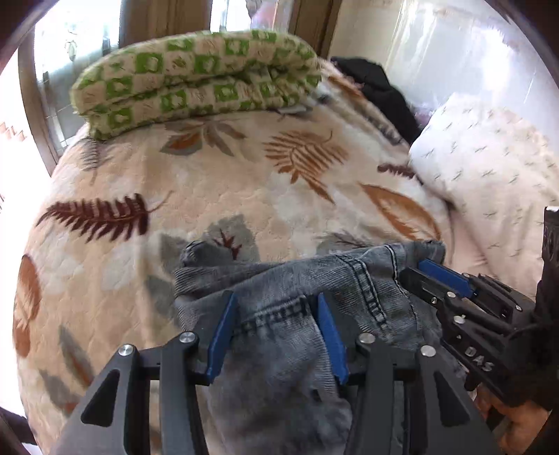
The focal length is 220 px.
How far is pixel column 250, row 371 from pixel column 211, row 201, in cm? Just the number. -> 17.3
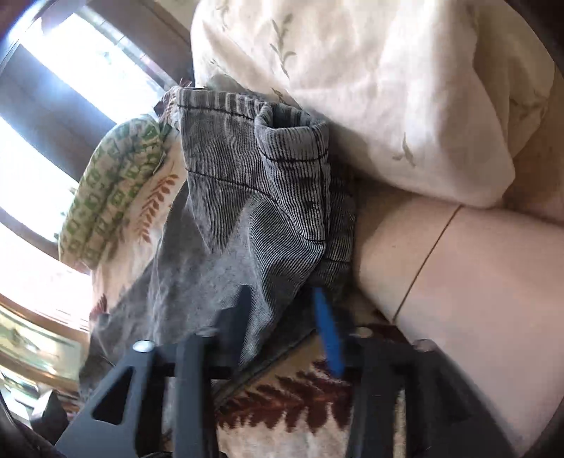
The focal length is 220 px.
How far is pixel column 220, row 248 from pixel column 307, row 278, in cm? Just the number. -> 8.6
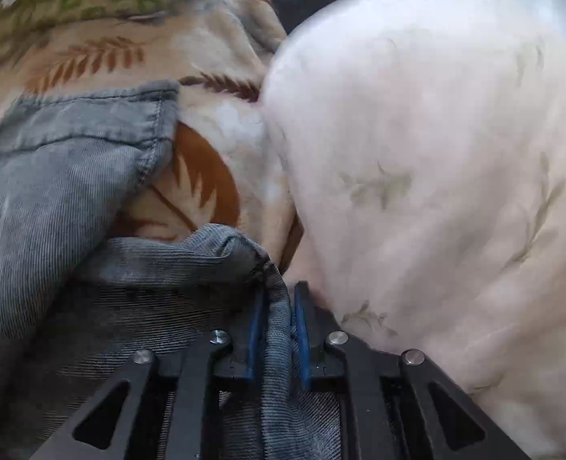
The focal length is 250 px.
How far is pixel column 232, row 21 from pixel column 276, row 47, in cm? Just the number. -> 8.3
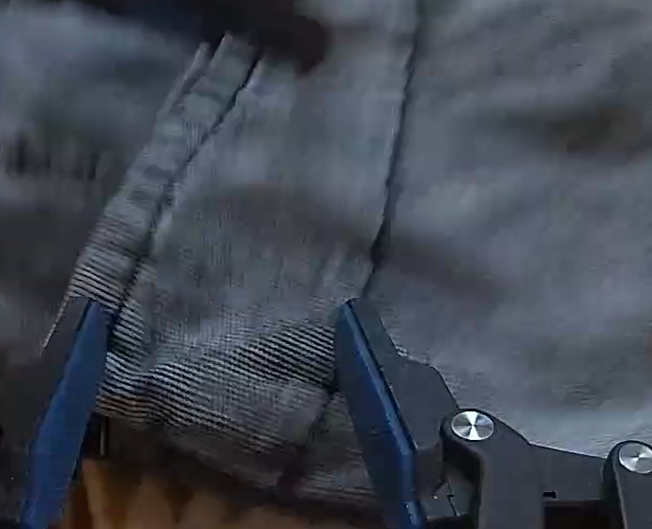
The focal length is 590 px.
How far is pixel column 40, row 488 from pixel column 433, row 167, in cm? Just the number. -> 12.1
